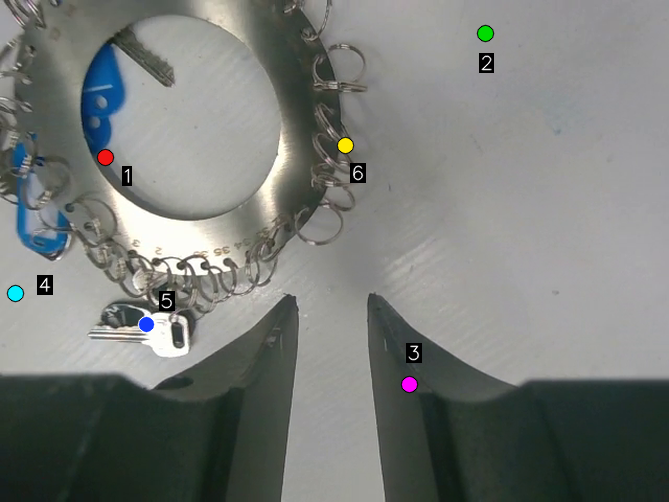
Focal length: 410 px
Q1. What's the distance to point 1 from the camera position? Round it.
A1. 7 inches

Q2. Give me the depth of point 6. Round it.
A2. 7 inches

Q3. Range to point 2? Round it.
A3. 7 inches

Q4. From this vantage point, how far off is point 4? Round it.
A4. 8 inches

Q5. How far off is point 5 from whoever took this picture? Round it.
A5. 8 inches

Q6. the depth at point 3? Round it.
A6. 3 inches

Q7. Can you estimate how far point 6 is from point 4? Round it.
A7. 7 inches

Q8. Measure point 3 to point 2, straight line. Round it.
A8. 7 inches

